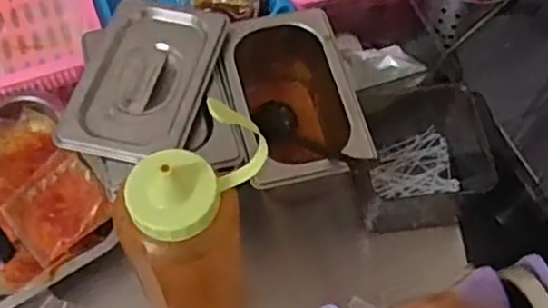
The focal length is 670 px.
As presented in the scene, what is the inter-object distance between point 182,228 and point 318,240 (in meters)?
0.303

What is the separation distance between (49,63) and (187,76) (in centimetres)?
19.4

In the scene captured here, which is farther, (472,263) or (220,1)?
(220,1)

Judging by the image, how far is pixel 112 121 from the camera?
0.562 metres

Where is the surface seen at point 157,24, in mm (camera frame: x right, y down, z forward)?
(-104, -116, 608)

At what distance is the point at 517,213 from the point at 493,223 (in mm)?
25

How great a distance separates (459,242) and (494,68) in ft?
0.827

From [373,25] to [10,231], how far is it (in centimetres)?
41.7

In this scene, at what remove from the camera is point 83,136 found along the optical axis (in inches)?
21.67

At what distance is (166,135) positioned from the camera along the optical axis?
55.7cm

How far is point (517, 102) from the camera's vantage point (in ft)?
2.540

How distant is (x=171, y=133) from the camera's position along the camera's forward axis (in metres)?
0.559

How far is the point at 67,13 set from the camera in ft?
2.425

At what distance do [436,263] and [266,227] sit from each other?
6.97 inches

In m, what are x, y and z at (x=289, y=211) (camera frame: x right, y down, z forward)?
(0.017, 0.059, 0.699)

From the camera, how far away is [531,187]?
1.907 feet

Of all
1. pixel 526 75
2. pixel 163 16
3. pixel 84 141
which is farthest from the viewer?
pixel 526 75

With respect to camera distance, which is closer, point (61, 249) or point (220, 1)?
point (61, 249)

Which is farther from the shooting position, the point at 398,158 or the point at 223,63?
the point at 398,158

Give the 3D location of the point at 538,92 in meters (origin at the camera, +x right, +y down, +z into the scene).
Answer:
(0.296, -0.069, 0.749)

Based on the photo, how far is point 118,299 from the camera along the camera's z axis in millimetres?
602

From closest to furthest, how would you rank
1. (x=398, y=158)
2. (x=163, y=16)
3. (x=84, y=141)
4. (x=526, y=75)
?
1. (x=84, y=141)
2. (x=163, y=16)
3. (x=398, y=158)
4. (x=526, y=75)

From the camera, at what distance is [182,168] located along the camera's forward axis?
41.9 centimetres
